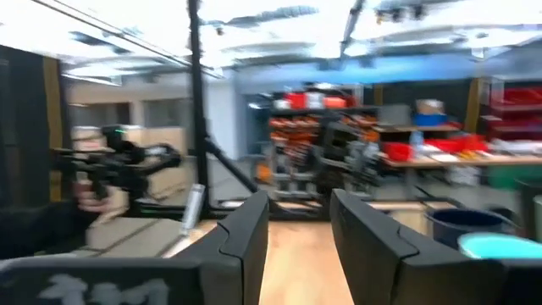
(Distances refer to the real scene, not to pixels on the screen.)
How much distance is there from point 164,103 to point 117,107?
82.1cm

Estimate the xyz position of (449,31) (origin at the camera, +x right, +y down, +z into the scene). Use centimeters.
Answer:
(265.8, -183.3, 406.3)

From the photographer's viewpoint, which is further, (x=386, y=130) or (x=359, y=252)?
(x=386, y=130)

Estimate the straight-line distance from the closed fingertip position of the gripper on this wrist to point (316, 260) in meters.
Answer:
0.486

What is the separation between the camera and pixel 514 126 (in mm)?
3531

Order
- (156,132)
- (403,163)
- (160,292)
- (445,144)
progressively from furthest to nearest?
(156,132), (445,144), (403,163), (160,292)

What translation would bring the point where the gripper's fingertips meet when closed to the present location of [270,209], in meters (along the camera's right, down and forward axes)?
(-0.015, 0.139, 0.664)

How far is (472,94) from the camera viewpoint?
382.9cm

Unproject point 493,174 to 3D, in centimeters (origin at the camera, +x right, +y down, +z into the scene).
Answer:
(298.5, 27.2, 365.3)

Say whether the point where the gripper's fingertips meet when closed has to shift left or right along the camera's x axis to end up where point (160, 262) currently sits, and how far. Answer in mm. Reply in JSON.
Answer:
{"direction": "left", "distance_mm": 25}

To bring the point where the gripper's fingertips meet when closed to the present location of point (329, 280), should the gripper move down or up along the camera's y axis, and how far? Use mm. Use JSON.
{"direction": "down", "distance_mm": 202}

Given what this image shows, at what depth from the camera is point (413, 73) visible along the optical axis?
4395 mm

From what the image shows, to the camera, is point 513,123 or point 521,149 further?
point 513,123

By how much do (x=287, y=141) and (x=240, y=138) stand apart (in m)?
2.986

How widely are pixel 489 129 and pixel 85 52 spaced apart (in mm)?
6141

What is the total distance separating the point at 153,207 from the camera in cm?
86.3

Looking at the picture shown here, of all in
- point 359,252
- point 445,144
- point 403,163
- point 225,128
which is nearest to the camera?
point 359,252

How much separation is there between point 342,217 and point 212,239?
4.4 cm

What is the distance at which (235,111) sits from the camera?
17.315ft

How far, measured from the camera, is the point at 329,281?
1.551ft

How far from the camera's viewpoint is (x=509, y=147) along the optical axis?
7.500 feet

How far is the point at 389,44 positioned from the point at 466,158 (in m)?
2.940

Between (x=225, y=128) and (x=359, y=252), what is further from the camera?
(x=225, y=128)

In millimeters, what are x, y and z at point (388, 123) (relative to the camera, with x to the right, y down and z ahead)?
(1581, -417, 3715)

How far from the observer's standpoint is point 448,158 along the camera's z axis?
2.121 meters

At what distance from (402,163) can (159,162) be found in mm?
1825

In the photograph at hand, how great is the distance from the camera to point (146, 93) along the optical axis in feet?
15.879
